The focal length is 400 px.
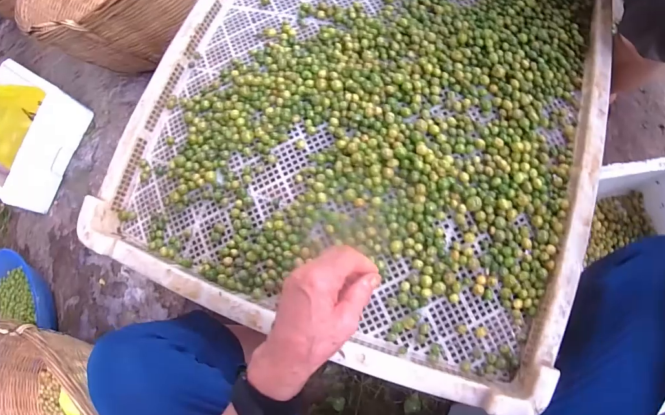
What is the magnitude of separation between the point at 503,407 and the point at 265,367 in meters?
0.226

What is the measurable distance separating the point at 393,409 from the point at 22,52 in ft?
5.133

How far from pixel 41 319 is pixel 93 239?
49.0cm

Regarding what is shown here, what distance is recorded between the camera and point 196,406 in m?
0.338

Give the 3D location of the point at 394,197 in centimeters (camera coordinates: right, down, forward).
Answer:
(6.8, -1.1, 43.7)

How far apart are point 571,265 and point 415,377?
200 millimetres

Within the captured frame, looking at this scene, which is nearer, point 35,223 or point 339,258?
point 339,258

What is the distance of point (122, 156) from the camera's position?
1.536ft

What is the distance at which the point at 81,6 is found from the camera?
30.22 inches

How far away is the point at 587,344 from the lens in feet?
1.039

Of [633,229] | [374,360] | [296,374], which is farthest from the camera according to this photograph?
[633,229]

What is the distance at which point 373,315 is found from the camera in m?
0.417

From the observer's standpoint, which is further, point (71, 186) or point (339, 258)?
point (71, 186)

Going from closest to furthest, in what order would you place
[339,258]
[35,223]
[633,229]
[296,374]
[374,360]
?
[296,374] → [339,258] → [374,360] → [633,229] → [35,223]

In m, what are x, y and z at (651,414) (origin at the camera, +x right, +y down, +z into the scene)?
(0.327, 0.219, 0.271)

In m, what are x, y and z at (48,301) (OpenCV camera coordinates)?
(-0.694, 0.218, 0.762)

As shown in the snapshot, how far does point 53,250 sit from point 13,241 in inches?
7.19

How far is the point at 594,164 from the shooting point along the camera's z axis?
37.3 centimetres

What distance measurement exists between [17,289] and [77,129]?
434mm

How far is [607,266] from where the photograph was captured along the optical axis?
0.340 metres

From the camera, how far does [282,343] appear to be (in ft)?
0.974

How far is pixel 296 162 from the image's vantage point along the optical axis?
46.8cm
